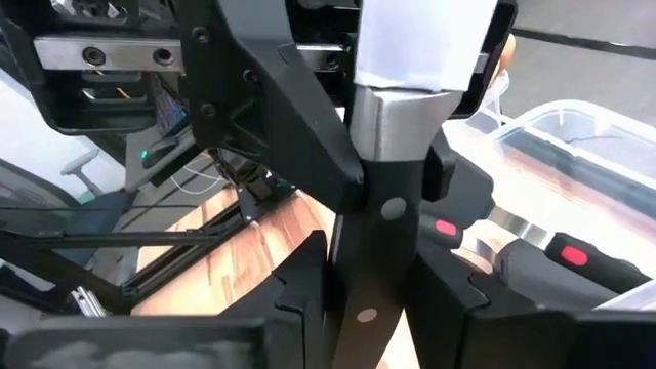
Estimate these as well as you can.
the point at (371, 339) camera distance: 9 cm
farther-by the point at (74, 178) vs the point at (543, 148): 193 cm
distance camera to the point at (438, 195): 8 cm
